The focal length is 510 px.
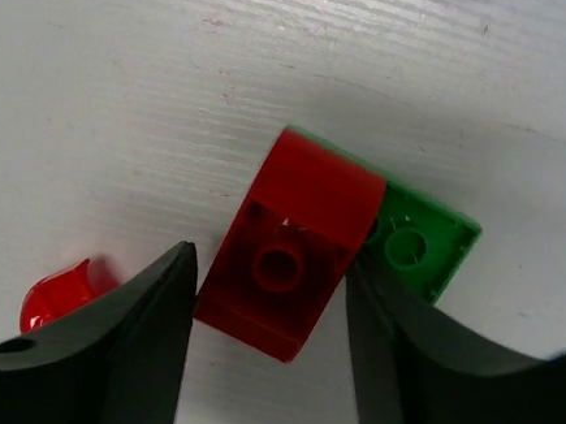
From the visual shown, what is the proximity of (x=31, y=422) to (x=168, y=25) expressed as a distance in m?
0.122

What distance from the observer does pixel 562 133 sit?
147 millimetres

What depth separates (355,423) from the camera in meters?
0.183

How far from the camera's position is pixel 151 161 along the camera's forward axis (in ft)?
0.533

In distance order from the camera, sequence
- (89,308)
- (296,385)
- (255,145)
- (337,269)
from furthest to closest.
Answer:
(296,385)
(255,145)
(337,269)
(89,308)

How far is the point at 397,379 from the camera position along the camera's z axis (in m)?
0.077

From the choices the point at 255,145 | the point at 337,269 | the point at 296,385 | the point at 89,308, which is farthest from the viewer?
the point at 296,385

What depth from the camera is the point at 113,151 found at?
16.3 centimetres

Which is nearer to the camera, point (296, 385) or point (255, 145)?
point (255, 145)

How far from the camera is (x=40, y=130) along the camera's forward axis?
0.163 meters

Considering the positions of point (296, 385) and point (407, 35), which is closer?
point (407, 35)

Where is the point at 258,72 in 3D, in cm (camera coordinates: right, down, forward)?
(-0.7, -4.2, 15.1)

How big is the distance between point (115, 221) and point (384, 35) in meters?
0.104

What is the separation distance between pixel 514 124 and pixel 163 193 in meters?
0.110

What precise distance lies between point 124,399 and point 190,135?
92mm

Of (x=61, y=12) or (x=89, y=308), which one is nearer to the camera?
(x=89, y=308)

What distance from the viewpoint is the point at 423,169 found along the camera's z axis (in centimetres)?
15.4

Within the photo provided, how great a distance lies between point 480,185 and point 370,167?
0.112 feet

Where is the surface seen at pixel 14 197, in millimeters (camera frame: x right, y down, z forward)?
(-90, -5, 171)

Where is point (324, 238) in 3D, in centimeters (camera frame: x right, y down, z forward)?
(1.1, 0.7, 13.7)

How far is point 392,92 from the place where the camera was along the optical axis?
14.9 centimetres

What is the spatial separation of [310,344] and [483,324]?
2.28 inches

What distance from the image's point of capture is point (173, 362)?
0.388 ft
